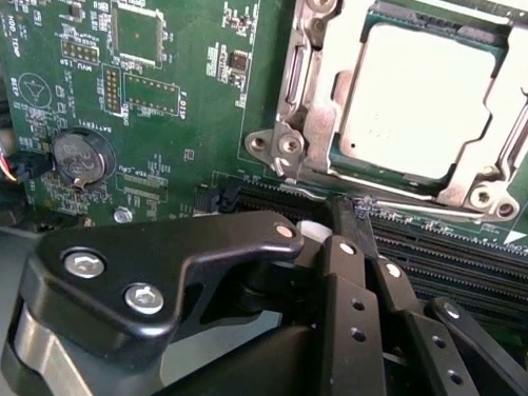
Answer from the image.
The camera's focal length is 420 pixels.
Going straight from the thin silvery cpu cover at x=310, y=95 to the flat silvery-grey square cpu at x=418, y=95 covers 1.3 inches.
Width-wise, the flat silvery-grey square cpu comes in at 1.7 inches.
The depth of the flat silvery-grey square cpu is 5.1 inches.
For the thin silvery cpu cover versus the round silver coin battery, the deeper object is the round silver coin battery.
